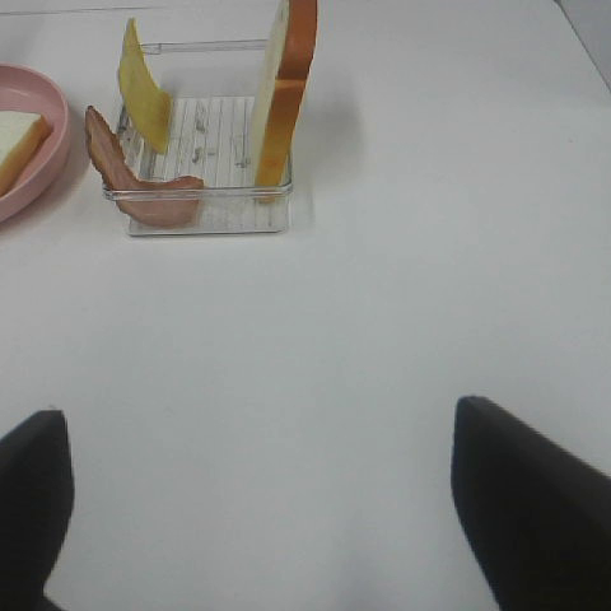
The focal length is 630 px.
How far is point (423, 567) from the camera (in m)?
0.320
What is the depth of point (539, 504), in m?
0.090
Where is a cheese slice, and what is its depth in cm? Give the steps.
Location: (148, 102)
Endpoints: (122, 47), (167, 146)
Apparent span = √((167 - 122)² + (146 - 47)²) = 109 px
True span ≈ 8.5 cm
Distance = focal length × true span / apparent span = 630 × 8.5 / 109 = 49.1 cm
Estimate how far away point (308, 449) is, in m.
0.363
